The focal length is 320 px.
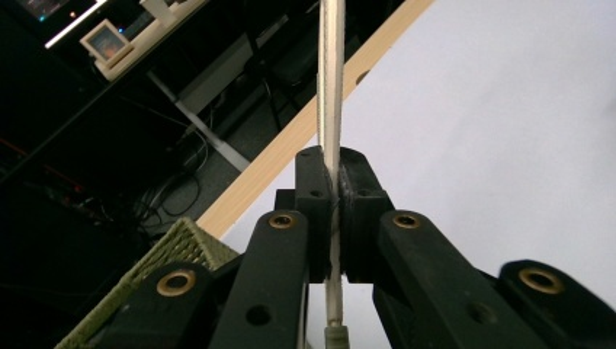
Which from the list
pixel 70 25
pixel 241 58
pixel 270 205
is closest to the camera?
pixel 270 205

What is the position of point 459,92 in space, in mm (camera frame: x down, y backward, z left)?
(-112, -428, -210)

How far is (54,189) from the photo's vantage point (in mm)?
1578

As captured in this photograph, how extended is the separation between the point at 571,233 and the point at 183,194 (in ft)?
5.594

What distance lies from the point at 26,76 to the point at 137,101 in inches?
18.12

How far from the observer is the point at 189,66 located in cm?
161.8

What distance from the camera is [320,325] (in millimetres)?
325

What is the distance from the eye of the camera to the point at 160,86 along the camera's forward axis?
1.483m

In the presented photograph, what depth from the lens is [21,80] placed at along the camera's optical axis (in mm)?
1195

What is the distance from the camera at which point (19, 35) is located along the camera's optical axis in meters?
1.153

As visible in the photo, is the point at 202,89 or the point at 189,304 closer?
the point at 189,304

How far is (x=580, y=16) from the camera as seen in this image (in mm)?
409

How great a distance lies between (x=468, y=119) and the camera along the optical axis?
0.395 metres

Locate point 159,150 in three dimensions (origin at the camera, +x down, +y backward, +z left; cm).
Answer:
(-11.8, -158.4, 74.5)

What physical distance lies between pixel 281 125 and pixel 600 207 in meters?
1.415

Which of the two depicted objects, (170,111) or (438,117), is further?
(170,111)

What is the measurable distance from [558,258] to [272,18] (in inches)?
37.65

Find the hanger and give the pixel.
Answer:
(331, 87)
